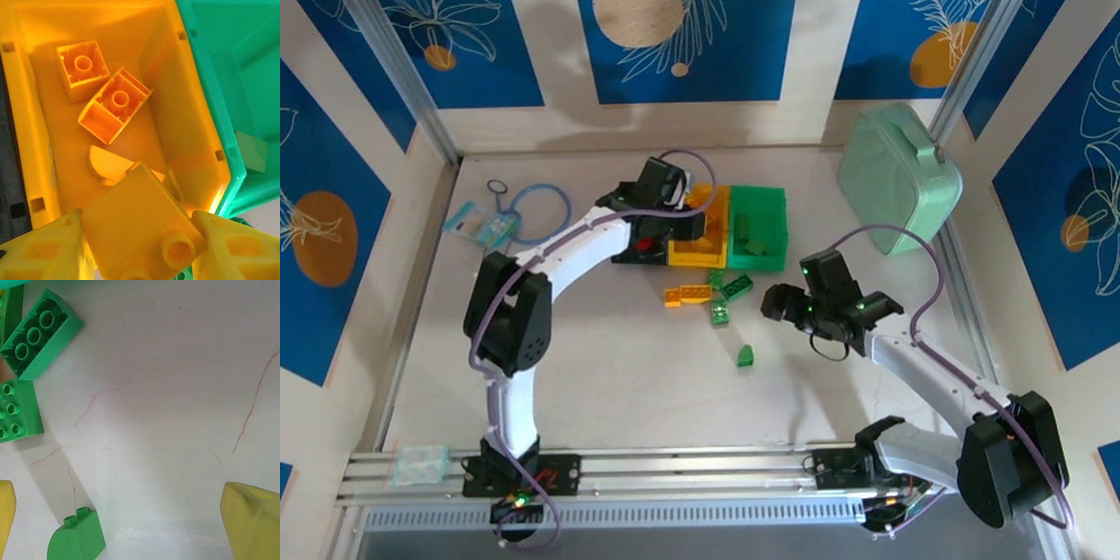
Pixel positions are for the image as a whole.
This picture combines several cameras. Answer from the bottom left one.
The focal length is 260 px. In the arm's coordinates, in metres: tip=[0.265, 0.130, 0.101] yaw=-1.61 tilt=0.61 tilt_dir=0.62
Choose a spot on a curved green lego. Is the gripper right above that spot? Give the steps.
Curved green lego: pixel (76, 541)
Spot straight below the gripper: (169, 451)
Error right in the image ≈ -0.055 m
Error up in the image ≈ -0.059 m
Image right, in the arm's axes = (cos(yaw), sin(yaw)) = (cos(-1.61), sin(-1.61)) = (-0.039, -0.999)
Image up, in the arm's axes = (-sin(yaw), cos(yaw)) = (0.999, -0.039)
Move = error right × image right + error up × image up = -0.055 × (-0.039, -0.999) + (-0.059) × (0.999, -0.039) = (-0.057, 0.057) m
Target = tip + move = (0.265, 0.130) + (-0.057, 0.057) = (0.208, 0.187) m
Length of the move = √((-0.057)² + 0.057²) = 0.081 m
Lined up (within 0.02 m)? 0.081 ≥ 0.02, so no
